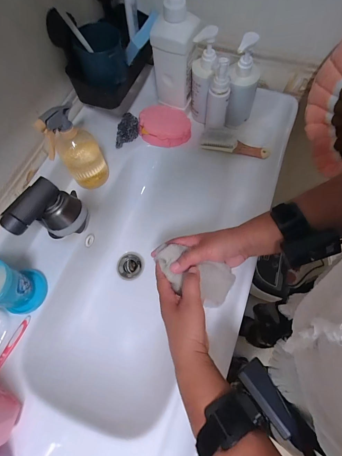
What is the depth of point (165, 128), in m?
0.58
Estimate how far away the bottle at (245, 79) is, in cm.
53.3
